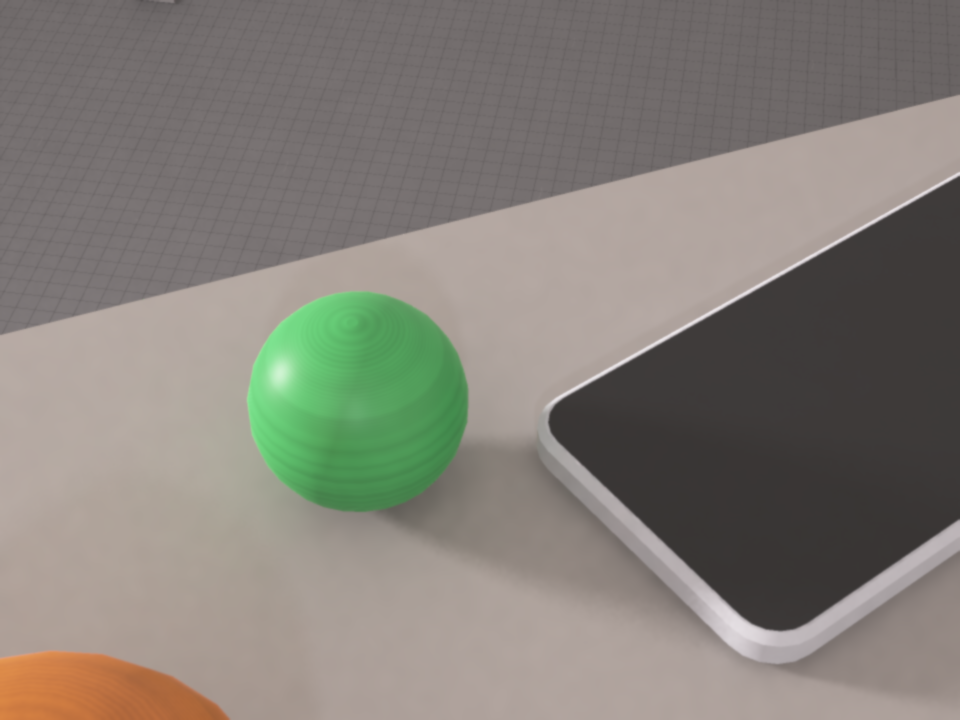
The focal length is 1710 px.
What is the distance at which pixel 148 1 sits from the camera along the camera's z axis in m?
2.296

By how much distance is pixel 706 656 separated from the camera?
0.293 m

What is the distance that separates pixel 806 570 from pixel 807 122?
1.867 metres

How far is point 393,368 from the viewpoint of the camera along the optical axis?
29.1cm

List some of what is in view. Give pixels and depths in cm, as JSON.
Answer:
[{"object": "ball", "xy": [358, 401], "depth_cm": 28.9}]

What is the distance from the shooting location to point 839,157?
0.389 m

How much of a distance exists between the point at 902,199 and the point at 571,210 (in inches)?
2.90

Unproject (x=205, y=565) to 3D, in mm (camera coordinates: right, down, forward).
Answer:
(-50, 37, 308)

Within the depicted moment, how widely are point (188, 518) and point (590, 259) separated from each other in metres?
0.105

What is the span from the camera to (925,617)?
299mm

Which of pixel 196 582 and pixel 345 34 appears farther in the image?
pixel 345 34

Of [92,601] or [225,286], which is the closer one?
[92,601]

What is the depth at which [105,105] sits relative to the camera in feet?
7.001

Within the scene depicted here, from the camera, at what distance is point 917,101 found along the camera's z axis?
2130 mm

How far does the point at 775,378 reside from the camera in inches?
12.93

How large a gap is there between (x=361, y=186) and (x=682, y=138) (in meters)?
0.397

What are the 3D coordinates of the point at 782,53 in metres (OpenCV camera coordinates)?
(0.391, -0.396, 2.203)
